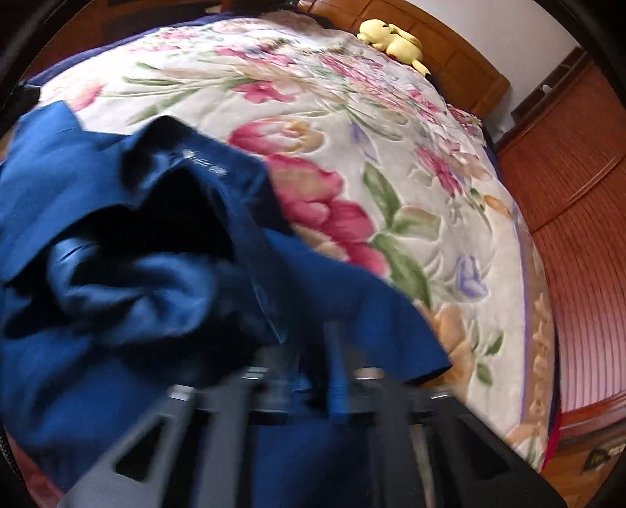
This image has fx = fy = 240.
So which is further, pixel x=179, y=149 or pixel x=311, y=121? -> pixel x=311, y=121
Checking: how far is pixel x=357, y=233 from my camera right now? -> 34 centimetres
Let me check the distance from pixel x=472, y=92 to pixel x=370, y=67. -> 74 centimetres
how far away is pixel x=355, y=183 from pixel x=311, y=121 -> 18 centimetres
